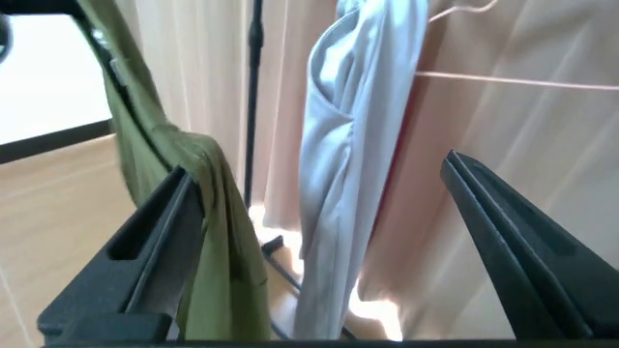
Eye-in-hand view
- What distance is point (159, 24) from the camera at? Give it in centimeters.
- 94.0 centimeters
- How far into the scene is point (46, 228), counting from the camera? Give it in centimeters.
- 117.3 centimeters
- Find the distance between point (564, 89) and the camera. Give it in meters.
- 0.427 meters
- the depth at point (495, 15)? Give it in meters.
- 0.433 meters
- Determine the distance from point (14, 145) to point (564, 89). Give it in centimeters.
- 199.0 centimeters
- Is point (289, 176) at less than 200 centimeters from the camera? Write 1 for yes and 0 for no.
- 1
